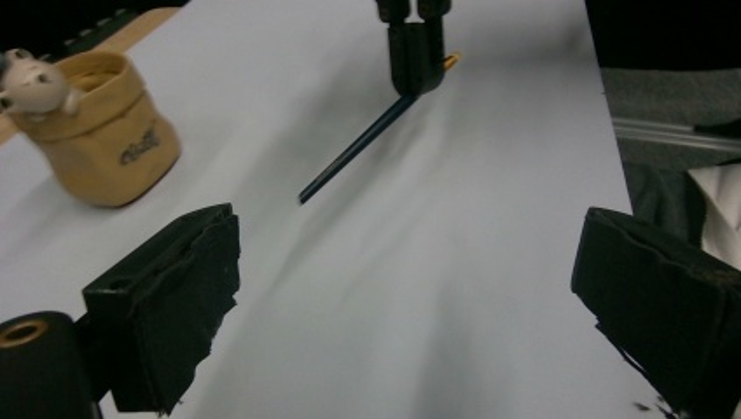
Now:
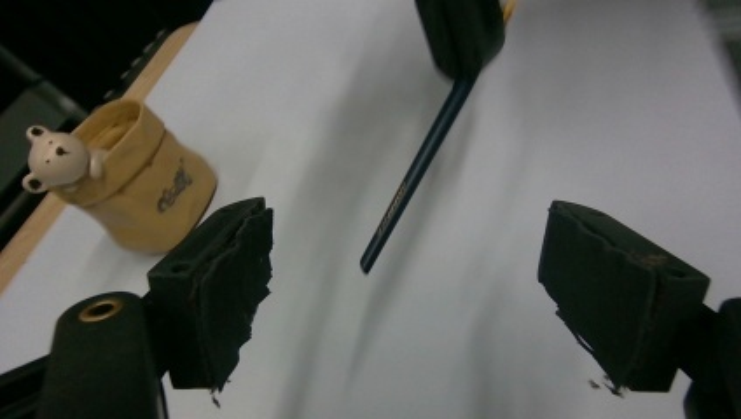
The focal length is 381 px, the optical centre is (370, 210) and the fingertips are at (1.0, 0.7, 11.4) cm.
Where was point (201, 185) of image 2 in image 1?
[166, 150]
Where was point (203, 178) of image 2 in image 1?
[169, 145]
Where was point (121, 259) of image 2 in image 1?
[62, 205]
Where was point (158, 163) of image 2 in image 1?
[131, 117]
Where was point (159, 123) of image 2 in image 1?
[140, 82]
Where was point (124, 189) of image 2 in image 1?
[93, 132]
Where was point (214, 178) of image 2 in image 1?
[178, 148]
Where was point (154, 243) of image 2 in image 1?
[105, 194]
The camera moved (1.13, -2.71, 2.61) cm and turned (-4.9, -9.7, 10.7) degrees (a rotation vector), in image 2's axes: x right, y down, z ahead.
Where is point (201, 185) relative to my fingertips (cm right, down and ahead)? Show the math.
Same point in image 1: (166, 150)
Lens distortion: small
Corrected for the turn = (166, 150) rotated by (4.9, 9.7, -10.7) degrees = (231, 153)
Parallax in y = 153 − 185 = -32 px
Pixels from centre = 153 − 210 = -57 px
Depth = (focal length × move down − pixels from centre × move ahead) / parallax = (381 × (-2.71) − (-57) × 2.61) / (-32) = (-1032.51 − (-148.77)) / (-32) = -883.74 / (-32) = 27.6 cm
Right of the camera = (x − centre x) × depth / focal length = (201 − 370) × 27.6 / 381 = -12.2 cm
Down from the camera = (y − centre y) × depth / focal length = (185 − 210) × 27.6 / 381 = -1.8 cm
From the fingertips = (right, down, depth) − fingertips = (-12.2, -1.8, 27.6) − (1.0, 0.7, 11.4) = (-13.2, -2.5, 16.2) cm
Between the fingers? no
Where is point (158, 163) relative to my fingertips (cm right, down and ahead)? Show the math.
Same point in image 1: (131, 117)
Lens distortion: small
Corrected for the turn = (131, 117) rotated by (4.9, 9.7, -10.7) degrees = (195, 129)
Parallax in x = 195 − 158 = 37 px
Pixels from centre = 195 − 370 = -175 px
Depth = (focal length × move right − pixels from centre × move ahead) / parallax = (381 × 1.13 − (-175) × 2.61) / 37 = (430.53 − (-456.75)) / 37 = 887.28 / 37 = 24.0 cm
Right of the camera ≈ -13.5 cm
Down from the camera ≈ -3.0 cm
From the fingertips = (right, down, depth) − fingertips = (-13.5, -3.0, 24.0) − (1.0, 0.7, 11.4) = (-14.5, -3.7, 12.6) cm
Between the fingers? no
